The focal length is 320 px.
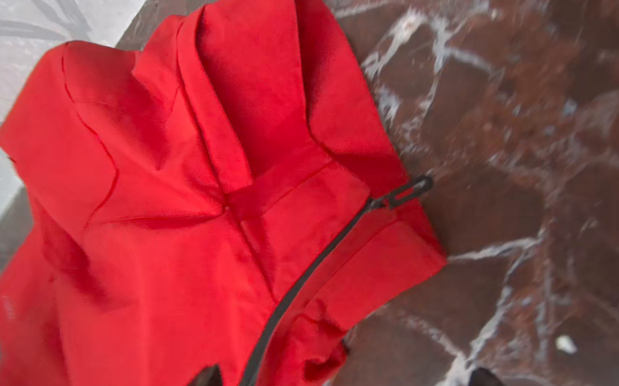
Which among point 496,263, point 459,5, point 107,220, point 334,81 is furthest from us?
point 107,220

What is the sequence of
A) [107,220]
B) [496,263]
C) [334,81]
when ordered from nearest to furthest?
[496,263], [334,81], [107,220]

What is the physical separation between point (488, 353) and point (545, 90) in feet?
0.439

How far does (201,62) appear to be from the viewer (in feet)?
0.655

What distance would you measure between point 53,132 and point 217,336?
217mm

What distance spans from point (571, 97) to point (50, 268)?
417mm

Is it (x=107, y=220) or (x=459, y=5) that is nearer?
(x=459, y=5)

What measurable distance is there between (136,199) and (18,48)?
421mm

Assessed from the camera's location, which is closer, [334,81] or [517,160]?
[517,160]

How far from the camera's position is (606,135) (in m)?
0.142

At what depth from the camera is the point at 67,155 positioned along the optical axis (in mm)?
291

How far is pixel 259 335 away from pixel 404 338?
8.4cm

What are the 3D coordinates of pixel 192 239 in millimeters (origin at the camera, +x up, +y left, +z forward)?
(-28, 72, 208)

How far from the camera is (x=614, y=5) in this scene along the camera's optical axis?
0.487 ft

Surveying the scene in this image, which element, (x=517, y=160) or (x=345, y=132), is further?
(x=345, y=132)

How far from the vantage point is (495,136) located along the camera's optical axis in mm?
172

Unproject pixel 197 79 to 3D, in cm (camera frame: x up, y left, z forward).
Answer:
(6.2, 6.4, 19.7)

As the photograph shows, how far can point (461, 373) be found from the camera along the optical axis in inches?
6.39

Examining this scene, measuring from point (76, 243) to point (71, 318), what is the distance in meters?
0.062

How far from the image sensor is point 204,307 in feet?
0.660

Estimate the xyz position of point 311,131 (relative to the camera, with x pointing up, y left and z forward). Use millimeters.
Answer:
(43, -3, 247)

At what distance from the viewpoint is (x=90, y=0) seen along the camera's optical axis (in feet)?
1.590

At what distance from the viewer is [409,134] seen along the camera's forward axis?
20.3cm
